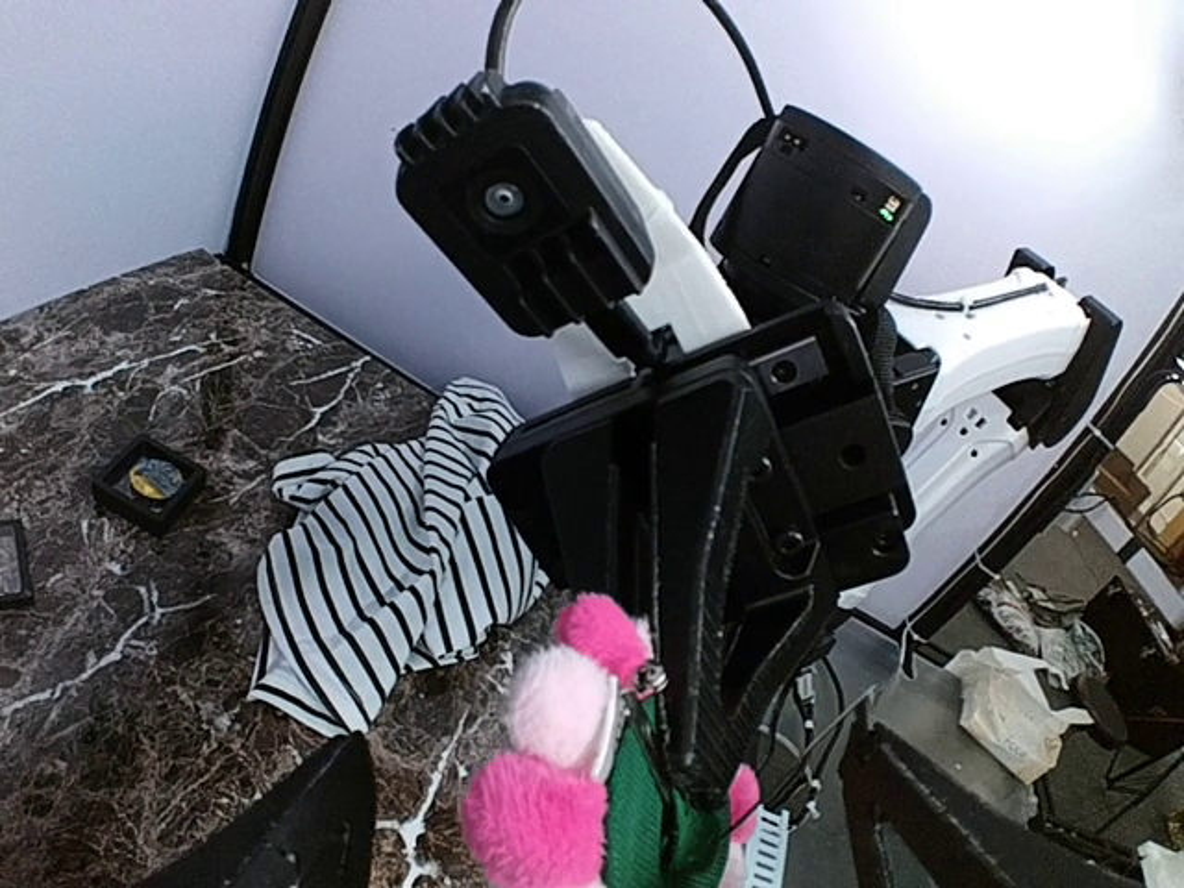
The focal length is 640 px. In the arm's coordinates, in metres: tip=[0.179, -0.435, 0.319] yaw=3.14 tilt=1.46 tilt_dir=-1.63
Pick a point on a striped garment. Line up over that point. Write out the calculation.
Striped garment: pixel (393, 574)
Going straight down, the gripper lands at: (601, 775)
Gap right in the image ≈ -0.042 m
Gap up in the image ≈ 0.277 m
Image right, in the arm's axes = (cos(yaw), sin(yaw)) = (cos(3.14), sin(3.14)) = (-1.000, 0.002)
Image up, in the arm's axes = (-sin(yaw), cos(yaw)) = (-0.002, -1.000)
Move = gap right × image right + gap up × image up = -0.042 × (-1.000, 0.002) + 0.277 × (-0.002, -1.000) = (0.041, -0.277) m
Goal = tip + move = (0.179, -0.435) + (0.041, -0.277) = (0.220, -0.712) m
Length of the move = √(0.041² + (-0.277)²) = 0.280 m
Lined up before the move (within 0.02 m)? 0.280 ≥ 0.02, so no
